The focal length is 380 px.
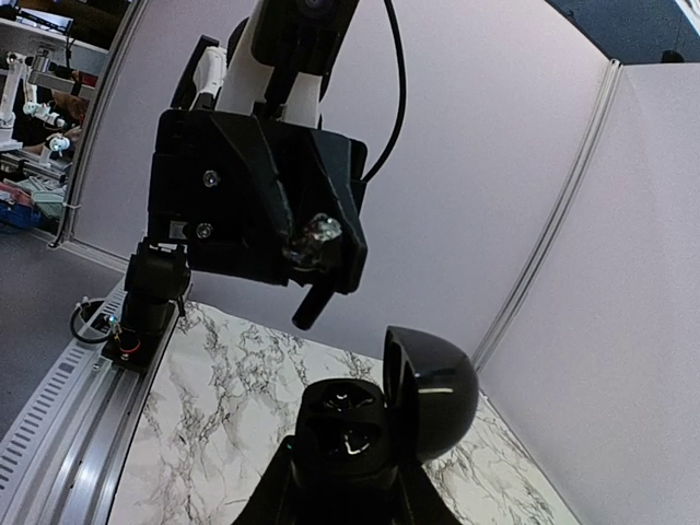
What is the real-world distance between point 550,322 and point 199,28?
966mm

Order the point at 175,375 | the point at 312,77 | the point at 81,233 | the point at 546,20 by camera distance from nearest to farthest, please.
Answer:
the point at 312,77, the point at 175,375, the point at 81,233, the point at 546,20

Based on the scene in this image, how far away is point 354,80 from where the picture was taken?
0.66 metres

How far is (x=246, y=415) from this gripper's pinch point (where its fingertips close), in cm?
42.1

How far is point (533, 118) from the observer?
30.34 inches

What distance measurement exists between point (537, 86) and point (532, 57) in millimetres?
73

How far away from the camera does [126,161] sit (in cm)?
62.5

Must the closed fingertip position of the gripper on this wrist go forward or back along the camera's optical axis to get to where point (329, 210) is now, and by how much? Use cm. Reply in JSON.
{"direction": "forward", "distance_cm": 2.2}

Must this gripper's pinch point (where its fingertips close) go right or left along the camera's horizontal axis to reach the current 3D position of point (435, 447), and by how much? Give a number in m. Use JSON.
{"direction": "right", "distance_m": 0.018}

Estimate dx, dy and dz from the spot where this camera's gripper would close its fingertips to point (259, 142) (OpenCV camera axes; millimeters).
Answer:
(-29, -93, 33)

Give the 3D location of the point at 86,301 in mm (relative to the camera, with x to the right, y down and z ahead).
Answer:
(-402, 65, 502)

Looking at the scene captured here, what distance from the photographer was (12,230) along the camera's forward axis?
0.55m

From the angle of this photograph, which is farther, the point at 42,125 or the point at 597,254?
the point at 42,125

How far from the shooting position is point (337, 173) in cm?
13.0

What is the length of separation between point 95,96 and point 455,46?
0.72 m

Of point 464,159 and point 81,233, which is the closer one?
point 81,233

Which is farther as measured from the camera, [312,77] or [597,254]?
[597,254]

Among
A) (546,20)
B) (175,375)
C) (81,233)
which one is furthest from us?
(546,20)

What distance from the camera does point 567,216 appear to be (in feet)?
2.74

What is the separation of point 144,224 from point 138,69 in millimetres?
304

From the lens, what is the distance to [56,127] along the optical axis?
2.821ft

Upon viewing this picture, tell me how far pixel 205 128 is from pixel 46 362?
0.42 metres

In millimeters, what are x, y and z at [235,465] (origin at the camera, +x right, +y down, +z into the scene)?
(-119, 233, 374)

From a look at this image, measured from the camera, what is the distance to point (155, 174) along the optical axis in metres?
0.14

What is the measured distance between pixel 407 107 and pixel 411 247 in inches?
11.73

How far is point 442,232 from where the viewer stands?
2.673 feet

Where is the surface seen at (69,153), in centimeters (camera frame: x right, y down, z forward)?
(-83.2, -32.6, 91.8)
